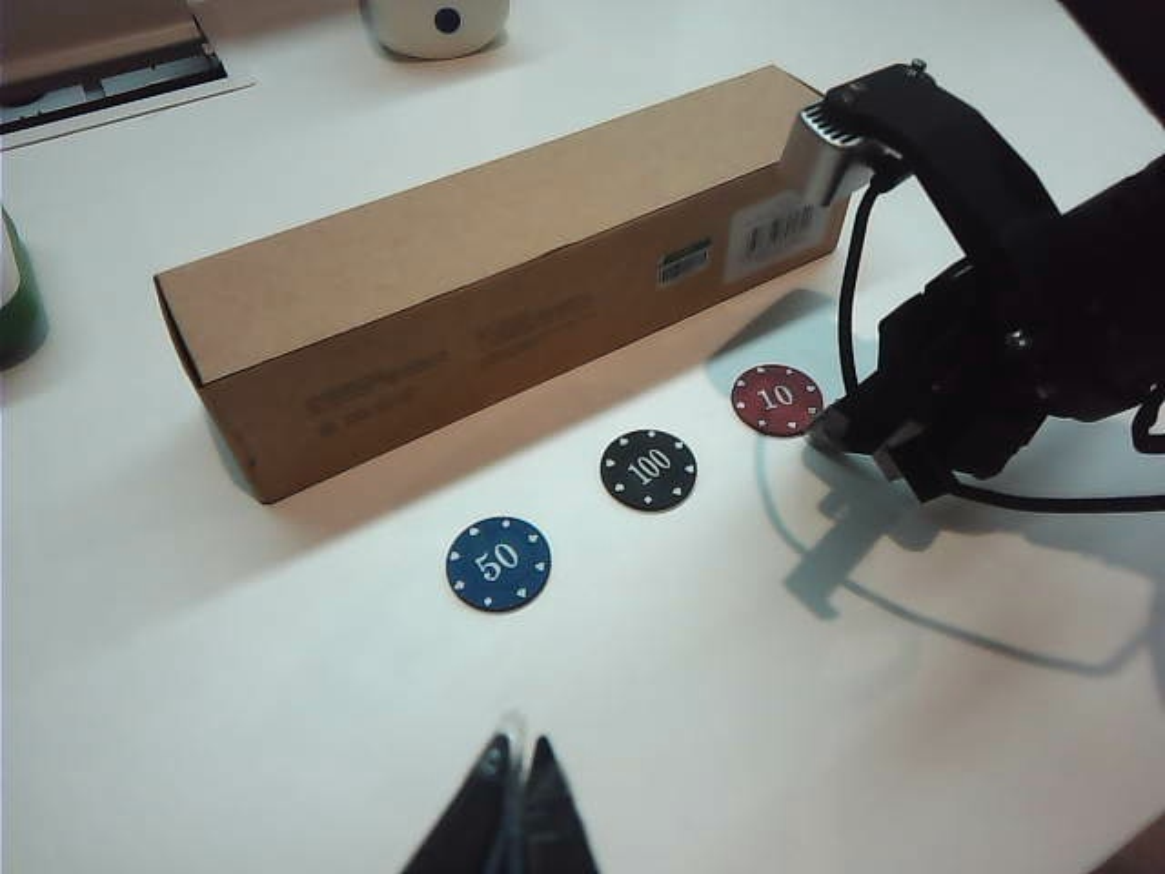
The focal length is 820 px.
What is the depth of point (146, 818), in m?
0.250
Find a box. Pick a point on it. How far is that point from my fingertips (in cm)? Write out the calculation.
Where the fingertips would meet: at (517, 770), depth: about 9.5 cm
Box: at (346, 335), depth: about 28.2 cm
Ahead = object depth - fingertip depth = 28.2 - 9.5 = 18.7 cm
Right of the fingertips: about -7.6 cm
Down from the fingertips: about -7.3 cm
Total distance = sqrt(ahead^2 + right^2 + down^2) = sqrt(18.7^2 + (-7.6)^2 + (-7.3)^2) = 21.5 cm
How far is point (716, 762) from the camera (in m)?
0.261
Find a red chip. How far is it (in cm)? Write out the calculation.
Position in the image: (778, 399)
Edge pixels: (741, 373), (809, 424)
Span in pixels = sqrt((809 - 741)^2 + (424 - 373)^2) = 85 px
Physical span: about 3.7 cm
Distance from the camera = focal length * physical span / span in pixels = 820 * 3.7 / 85 = 35.7 cm
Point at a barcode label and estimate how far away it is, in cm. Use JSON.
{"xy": [778, 226], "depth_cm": 37.2}
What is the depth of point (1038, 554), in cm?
30.7
